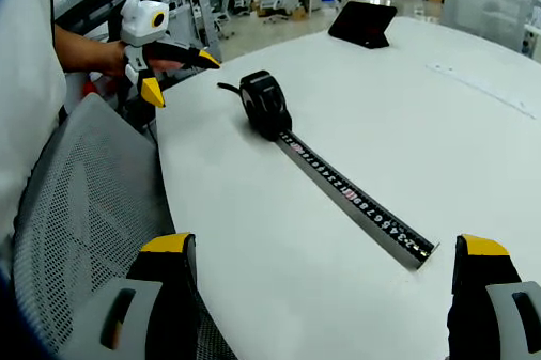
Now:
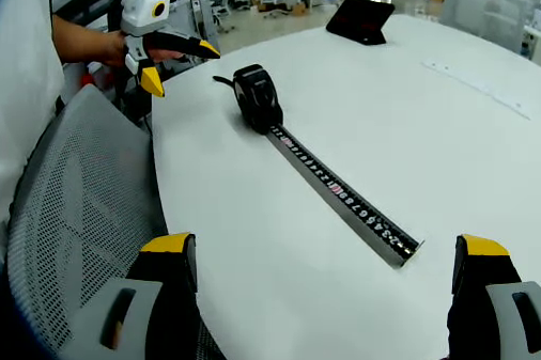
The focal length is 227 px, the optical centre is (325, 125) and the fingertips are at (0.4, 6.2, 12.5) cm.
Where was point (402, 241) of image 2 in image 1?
[418, 244]
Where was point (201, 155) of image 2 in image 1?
[207, 162]
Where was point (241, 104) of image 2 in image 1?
[248, 111]
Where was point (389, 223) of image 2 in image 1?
[405, 227]
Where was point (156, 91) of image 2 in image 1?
[156, 101]
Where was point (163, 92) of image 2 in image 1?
[163, 102]
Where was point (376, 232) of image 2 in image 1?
[392, 236]
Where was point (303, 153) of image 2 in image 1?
[314, 159]
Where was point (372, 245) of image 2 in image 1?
[387, 248]
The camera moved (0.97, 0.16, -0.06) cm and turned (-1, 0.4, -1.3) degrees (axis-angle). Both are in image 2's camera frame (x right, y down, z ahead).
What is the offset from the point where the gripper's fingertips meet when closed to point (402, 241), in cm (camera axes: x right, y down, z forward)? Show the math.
Match in image 1: (418, 244)
Lens distortion: too large to triangulate
Depth by eye ≈ 17.3 cm
Right of the camera ≈ 6.8 cm
Down from the camera ≈ 10.3 cm
From the fingertips = (right, down, depth) - fingertips = (6.8, 10.3, 17.3) - (0.4, 6.2, 12.5) = (6.4, 4.1, 4.8) cm
Between the fingers? no
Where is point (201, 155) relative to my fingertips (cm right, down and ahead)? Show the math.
Match in image 1: (207, 162)
Lens distortion: too large to triangulate
Depth by eye ≈ 28.0 cm
Right of the camera ≈ -17.3 cm
Down from the camera ≈ 4.2 cm
From the fingertips = (right, down, depth) - fingertips = (-17.3, 4.2, 28.0) - (0.4, 6.2, 12.5) = (-17.7, -2.0, 15.5) cm
Between the fingers? no
